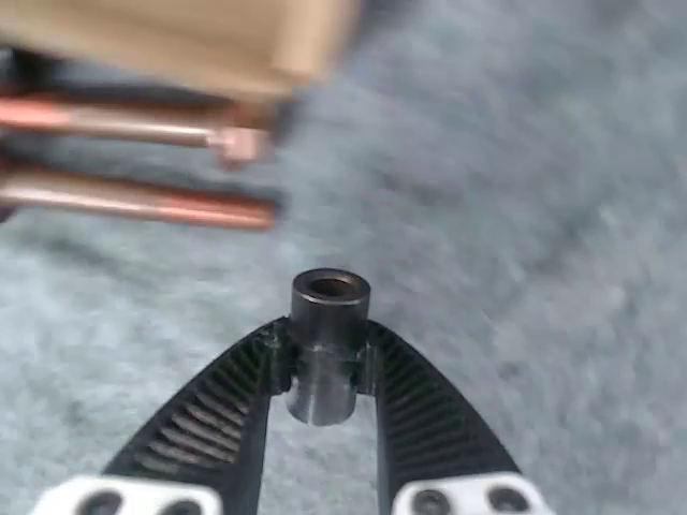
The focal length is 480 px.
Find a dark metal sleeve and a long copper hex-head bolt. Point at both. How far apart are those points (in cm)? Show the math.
Dark metal sleeve: pixel (330, 299), depth ≈ 10.3 cm
Long copper hex-head bolt: pixel (27, 185), depth ≈ 11.7 cm
Difference in the image plane ≈ 7.8 cm
Depth difference = 11.7 - 10.3 = 1.4 cm
Straight-line distance = √(difference in the image plane² + depth difference²) = √(7.8² + 1.4²) = 7.9 cm
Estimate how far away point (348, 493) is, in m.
0.16
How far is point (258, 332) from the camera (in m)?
0.11
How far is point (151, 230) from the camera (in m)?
0.13
